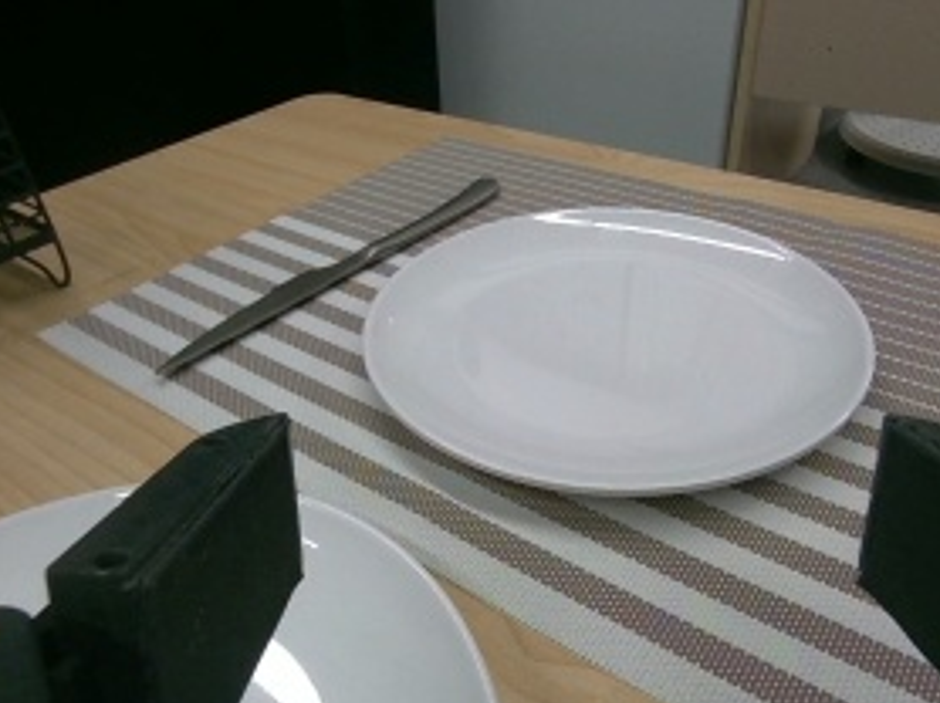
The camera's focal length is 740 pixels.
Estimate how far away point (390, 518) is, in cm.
24.3
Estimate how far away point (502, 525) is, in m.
0.240
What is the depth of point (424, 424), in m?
0.254
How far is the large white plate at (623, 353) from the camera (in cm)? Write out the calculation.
Real size ≈ 19.2 cm
Edge pixels: (366, 353), (874, 353)
Size in the image = 874 - 366 = 508 px
Depth = focal length × real size / size in the image = 740 × 19.2 / 508 = 28.0 cm
